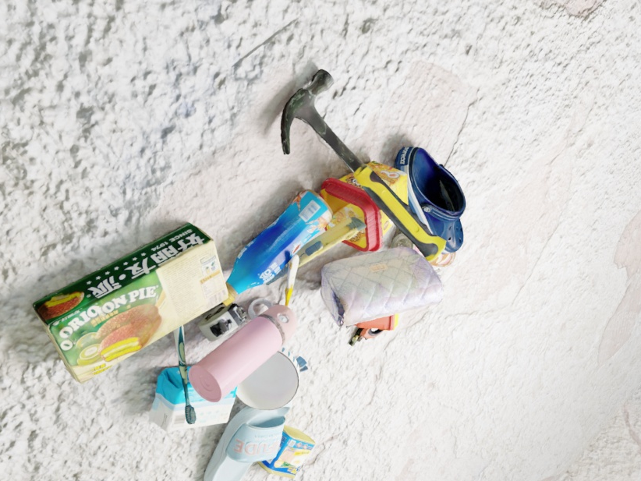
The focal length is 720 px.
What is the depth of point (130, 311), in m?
0.944
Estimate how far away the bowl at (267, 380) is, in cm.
121.9
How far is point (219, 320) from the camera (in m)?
1.080
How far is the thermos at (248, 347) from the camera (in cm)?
111.6
